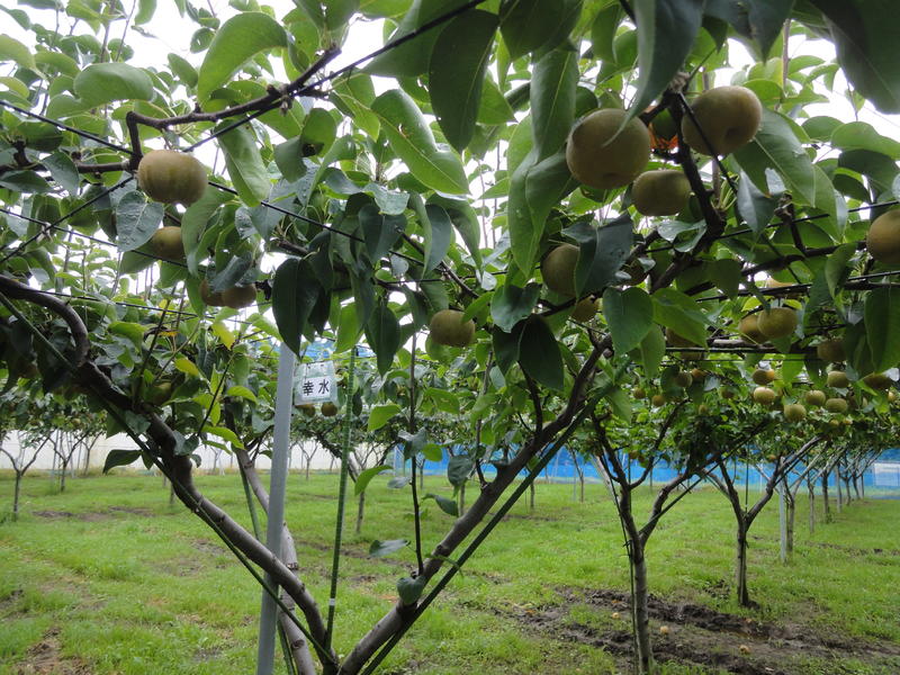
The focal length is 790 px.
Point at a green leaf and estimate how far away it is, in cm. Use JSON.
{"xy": [460, 74], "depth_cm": 78.7}
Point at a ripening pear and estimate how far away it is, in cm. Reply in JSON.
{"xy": [608, 149], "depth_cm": 82.5}
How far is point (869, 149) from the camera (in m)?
1.080
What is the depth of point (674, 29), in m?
0.591
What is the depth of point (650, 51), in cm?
57.1
